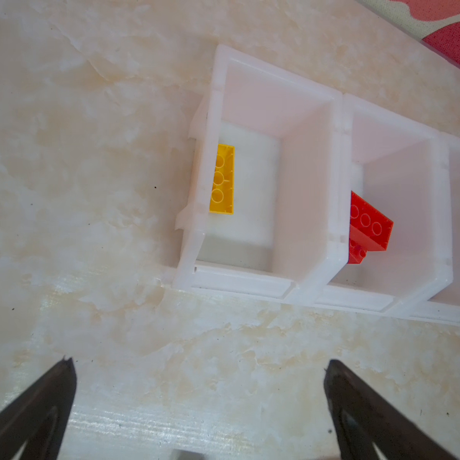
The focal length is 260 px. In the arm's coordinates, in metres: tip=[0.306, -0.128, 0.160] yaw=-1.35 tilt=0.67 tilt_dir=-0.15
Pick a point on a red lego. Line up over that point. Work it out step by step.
Red lego: pixel (372, 225)
Spot straight below the gripper: (152, 310)
Gap right in the picture ≈ 0.213 m
Gap up in the picture ≈ 0.074 m
Picture right, in the arm's axes = (cos(yaw), sin(yaw)) = (cos(-1.35), sin(-1.35)) = (0.219, -0.976)
Picture up, in the arm's axes = (-sin(yaw), cos(yaw)) = (0.976, 0.219)
Move = gap right × picture right + gap up × picture up = 0.213 × (0.219, -0.976) + 0.074 × (0.976, 0.219) = (0.119, -0.192) m
Goal = tip + move = (0.306, -0.128) + (0.119, -0.192) = (0.425, -0.320) m
Distance to move = √(0.119² + (-0.192)²) = 0.226 m
Lined up to begin with (within 0.02 m)? 0.226 ≥ 0.02, so no
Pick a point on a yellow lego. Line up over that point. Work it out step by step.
Yellow lego: pixel (221, 197)
Spot straight below the gripper: (152, 310)
Gap right in the picture ≈ 0.061 m
Gap up in the picture ≈ 0.098 m
Picture right, in the arm's axes = (cos(yaw), sin(yaw)) = (cos(-1.35), sin(-1.35)) = (0.219, -0.976)
Picture up, in the arm's axes = (-sin(yaw), cos(yaw)) = (0.976, 0.219)
Move = gap right × picture right + gap up × picture up = 0.061 × (0.219, -0.976) + 0.098 × (0.976, 0.219) = (0.109, -0.038) m
Goal = tip + move = (0.306, -0.128) + (0.109, -0.038) = (0.415, -0.166) m
Distance to move = √(0.109² + (-0.038)²) = 0.115 m
Lined up to begin with (within 0.02 m)? 0.115 ≥ 0.02, so no
